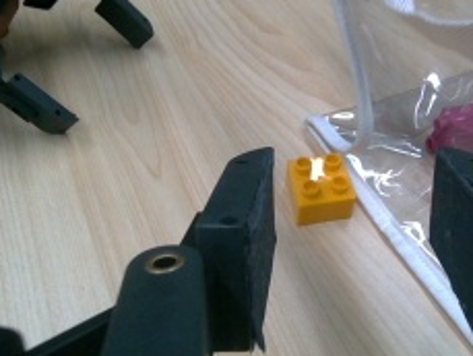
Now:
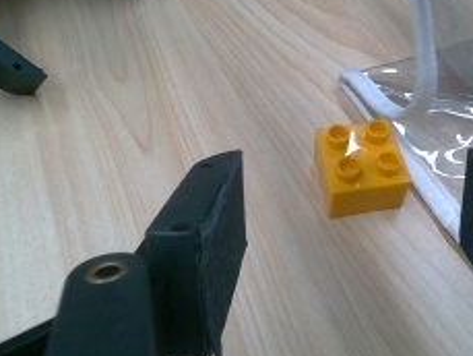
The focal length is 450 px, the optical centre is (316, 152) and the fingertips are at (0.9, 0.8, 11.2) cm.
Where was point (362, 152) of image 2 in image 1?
[321, 176]
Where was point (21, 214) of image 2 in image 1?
[63, 225]
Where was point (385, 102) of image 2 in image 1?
[338, 139]
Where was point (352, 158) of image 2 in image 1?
[314, 181]
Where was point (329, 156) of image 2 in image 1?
[296, 180]
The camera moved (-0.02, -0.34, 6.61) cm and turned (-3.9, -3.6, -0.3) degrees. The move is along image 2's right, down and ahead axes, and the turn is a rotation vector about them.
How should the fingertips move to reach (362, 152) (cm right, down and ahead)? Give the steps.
In image 1: (321, 176)
Lens distortion: small
Without the rotation = (321, 176) rotated by (3.9, 3.6, 0.3) degrees = (349, 145)
Shift in x = 349 - 362 = -13 px
Pixels from centre = 349 - 316 = 33 px
Depth = (focal length * move right - pixels from centre * move ahead) / shift = (450 * (-0.02) - 33 * 6.61) / (-13) = (-9 - 218.13) / (-13) = -227.13 / (-13) = 17.5 cm
Right of the camera = (x - centre x) * depth / focal length = (362 - 316) * 17.5 / 450 = 1.8 cm
Down from the camera = (y - centre y) * depth / focal length = (152 - 152) * 17.5 / 450 = 0.0 cm
From the fingertips = (right, down, depth) - fingertips = (1.8, 0.0, 17.5) - (0.9, 0.8, 11.2) = (0.9, -0.8, 6.3) cm
Is that point where the fingertips would close? no
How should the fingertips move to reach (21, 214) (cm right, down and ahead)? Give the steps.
In image 1: (63, 225)
Lens distortion: small
Without the rotation = (63, 225) rotated by (3.9, 3.6, 0.3) degrees = (101, 191)
Shift in x = 101 - 21 = 80 px
Pixels from centre = 101 - 316 = -215 px
Depth = (focal length * move right - pixels from centre * move ahead) / shift = (450 * (-0.02) - (-215) * 6.61) / 80 = (-9 - (-1421.15)) / 80 = 1412.15 / 80 = 17.7 cm
Right of the camera: about -11.8 cm
Down from the camera: about 2.4 cm
From the fingertips = (right, down, depth) - fingertips = (-11.8, 2.4, 17.7) - (0.9, 0.8, 11.2) = (-12.7, 1.6, 6.5) cm
Is that point where the fingertips would close? no
